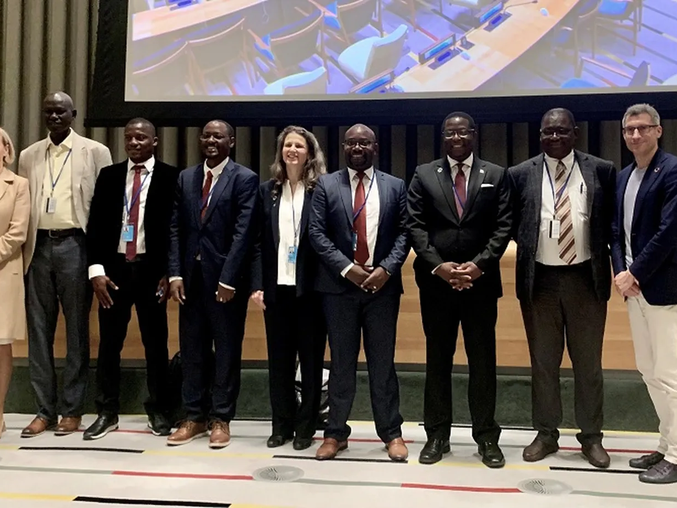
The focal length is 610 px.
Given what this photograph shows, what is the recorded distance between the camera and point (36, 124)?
5.98 meters

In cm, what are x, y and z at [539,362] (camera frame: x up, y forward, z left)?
(-50, 279, -93)

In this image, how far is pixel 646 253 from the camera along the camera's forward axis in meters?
2.46

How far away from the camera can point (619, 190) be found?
2672mm

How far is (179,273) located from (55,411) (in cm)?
108

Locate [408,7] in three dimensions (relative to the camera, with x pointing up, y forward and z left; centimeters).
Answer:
(185, 457, -53)

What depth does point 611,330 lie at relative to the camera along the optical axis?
3.30 metres

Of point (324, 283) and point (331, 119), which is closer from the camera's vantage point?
point (324, 283)

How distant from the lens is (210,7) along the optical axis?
15.9 feet

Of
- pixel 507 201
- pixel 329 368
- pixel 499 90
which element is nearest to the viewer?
pixel 507 201

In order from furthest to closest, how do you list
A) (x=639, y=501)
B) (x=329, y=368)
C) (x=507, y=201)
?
(x=329, y=368) > (x=507, y=201) > (x=639, y=501)

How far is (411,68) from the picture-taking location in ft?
14.9

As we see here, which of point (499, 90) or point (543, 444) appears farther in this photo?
point (499, 90)

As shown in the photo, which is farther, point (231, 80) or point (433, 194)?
point (231, 80)

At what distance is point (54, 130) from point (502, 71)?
3004mm

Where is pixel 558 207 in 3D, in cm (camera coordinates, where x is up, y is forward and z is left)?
(21, 272, -100)

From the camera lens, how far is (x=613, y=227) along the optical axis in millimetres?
2673

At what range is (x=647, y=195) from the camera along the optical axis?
8.28 ft

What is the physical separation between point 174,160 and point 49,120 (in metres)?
2.26

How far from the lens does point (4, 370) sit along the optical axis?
327 cm

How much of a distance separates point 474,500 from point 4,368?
2497 millimetres

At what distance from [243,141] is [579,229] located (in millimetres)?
3468

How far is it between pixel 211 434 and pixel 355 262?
1.13 meters
